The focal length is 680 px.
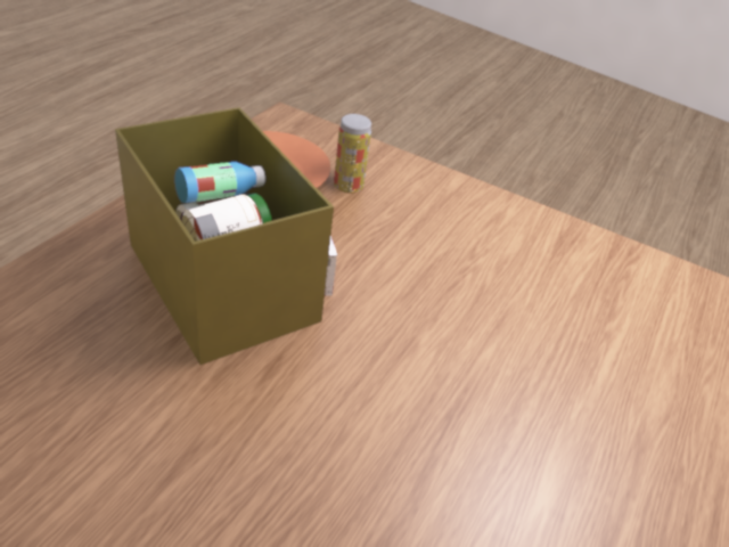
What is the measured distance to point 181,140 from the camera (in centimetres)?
107.7

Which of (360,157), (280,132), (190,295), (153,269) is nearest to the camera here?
(190,295)

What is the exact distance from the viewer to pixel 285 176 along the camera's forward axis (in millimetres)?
1018

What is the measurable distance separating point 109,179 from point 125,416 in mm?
1695

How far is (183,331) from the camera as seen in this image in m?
0.996

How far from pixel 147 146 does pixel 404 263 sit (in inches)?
18.38

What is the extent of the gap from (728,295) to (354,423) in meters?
0.760

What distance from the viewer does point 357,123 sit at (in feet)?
4.143

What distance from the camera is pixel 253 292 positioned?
3.081 feet

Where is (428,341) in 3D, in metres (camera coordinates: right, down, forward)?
(0.100, 0.105, 1.061)

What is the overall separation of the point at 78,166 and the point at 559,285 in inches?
74.01

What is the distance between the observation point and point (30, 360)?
943 mm

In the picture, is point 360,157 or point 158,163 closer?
point 158,163

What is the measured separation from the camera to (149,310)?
1.041 meters

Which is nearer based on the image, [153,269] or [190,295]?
[190,295]

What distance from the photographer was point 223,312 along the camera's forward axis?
93.2 cm

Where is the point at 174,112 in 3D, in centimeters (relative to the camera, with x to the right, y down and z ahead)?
(-78.0, -66.3, 280.6)
